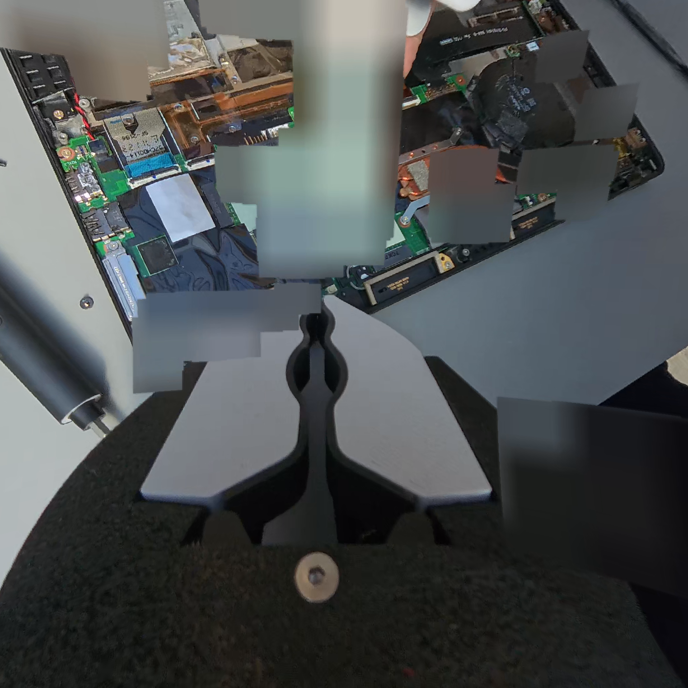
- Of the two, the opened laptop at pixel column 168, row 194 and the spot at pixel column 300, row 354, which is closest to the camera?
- Going with the spot at pixel column 300, row 354.
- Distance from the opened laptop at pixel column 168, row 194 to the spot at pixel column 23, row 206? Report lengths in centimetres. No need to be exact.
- It's about 6 cm.
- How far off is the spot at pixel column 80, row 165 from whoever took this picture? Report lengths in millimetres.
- 143 mm, roughly.
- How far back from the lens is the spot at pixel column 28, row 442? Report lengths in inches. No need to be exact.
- 5 in, roughly.
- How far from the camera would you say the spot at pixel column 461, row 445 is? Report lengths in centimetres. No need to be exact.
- About 7 cm.
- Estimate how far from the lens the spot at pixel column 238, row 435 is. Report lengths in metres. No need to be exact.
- The spot at pixel column 238, row 435 sits about 0.07 m away.
